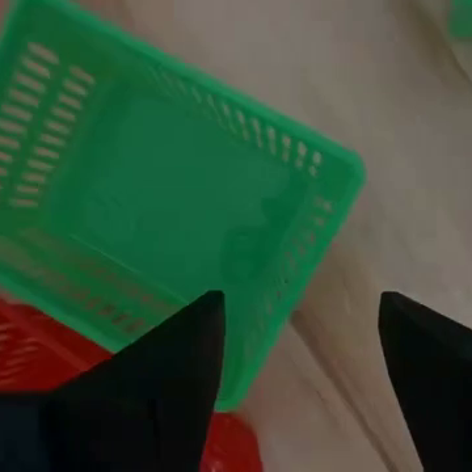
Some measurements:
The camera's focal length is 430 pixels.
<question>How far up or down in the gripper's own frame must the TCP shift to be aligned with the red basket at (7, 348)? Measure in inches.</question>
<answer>2.3 in down</answer>
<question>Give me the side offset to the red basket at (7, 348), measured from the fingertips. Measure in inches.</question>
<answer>5.2 in left</answer>
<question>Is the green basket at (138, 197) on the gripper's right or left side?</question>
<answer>left</answer>
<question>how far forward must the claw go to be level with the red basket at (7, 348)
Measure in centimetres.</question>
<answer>about 7.0 cm</answer>
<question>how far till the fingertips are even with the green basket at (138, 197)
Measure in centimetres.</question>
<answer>about 12.0 cm</answer>
